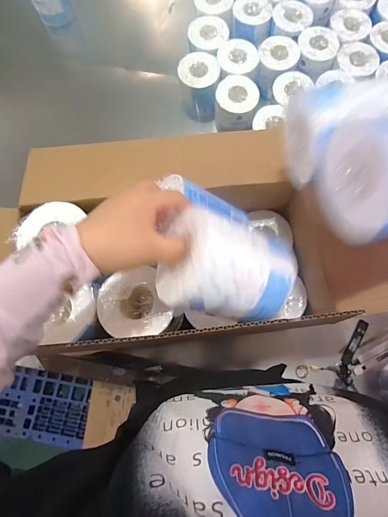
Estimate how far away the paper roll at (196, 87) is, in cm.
82.8
